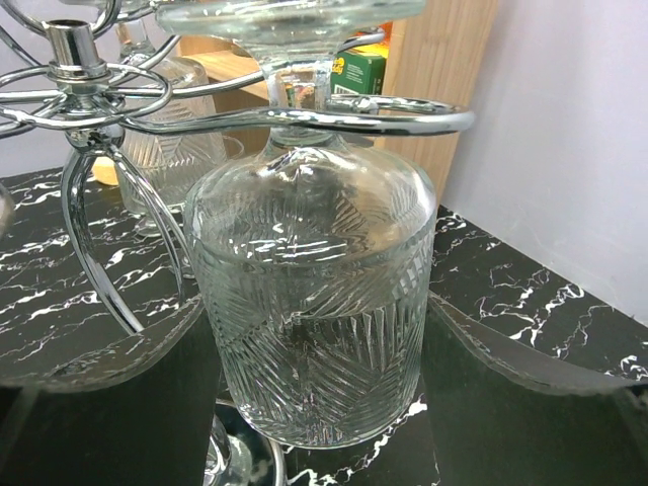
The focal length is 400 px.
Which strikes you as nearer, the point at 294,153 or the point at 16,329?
the point at 294,153

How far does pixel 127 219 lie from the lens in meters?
0.618

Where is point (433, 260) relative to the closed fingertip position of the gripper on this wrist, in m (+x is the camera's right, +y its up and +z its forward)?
(0.162, -0.001, 0.450)

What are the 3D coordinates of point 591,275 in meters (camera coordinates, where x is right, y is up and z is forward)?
(0.376, -0.041, 0.560)

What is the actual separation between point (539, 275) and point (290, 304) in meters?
0.603

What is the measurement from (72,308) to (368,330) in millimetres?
486

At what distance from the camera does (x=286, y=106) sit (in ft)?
0.285

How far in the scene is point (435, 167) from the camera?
0.559 metres

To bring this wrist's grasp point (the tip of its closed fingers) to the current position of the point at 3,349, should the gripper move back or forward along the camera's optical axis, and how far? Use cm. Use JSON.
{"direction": "forward", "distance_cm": 26.6}

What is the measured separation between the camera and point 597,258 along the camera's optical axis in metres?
0.546

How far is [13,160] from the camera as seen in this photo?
69.9 cm

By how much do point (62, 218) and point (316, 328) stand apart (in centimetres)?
66.3

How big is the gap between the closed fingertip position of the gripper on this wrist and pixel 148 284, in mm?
429

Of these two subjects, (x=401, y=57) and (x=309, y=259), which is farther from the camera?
(x=401, y=57)

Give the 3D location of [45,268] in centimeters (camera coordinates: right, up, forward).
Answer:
(-37.2, -2.8, 51.6)

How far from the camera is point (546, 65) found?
51.4 cm

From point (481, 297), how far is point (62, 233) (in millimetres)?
609

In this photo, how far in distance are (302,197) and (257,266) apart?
17mm

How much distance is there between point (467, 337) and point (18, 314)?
533 mm

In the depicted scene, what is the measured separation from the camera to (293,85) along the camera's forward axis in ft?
0.267

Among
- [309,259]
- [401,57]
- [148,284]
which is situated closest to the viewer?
[309,259]

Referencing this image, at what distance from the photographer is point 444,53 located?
42.8 cm

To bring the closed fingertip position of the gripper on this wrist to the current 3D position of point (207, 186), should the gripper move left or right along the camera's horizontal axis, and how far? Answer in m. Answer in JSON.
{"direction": "left", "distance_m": 0.027}

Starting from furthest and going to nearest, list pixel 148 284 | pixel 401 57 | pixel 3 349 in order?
pixel 148 284 > pixel 3 349 > pixel 401 57

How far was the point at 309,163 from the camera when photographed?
0.285 ft

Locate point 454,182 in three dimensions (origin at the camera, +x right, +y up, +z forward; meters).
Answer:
(0.222, 0.114, 0.697)

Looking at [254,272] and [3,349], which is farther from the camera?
[3,349]
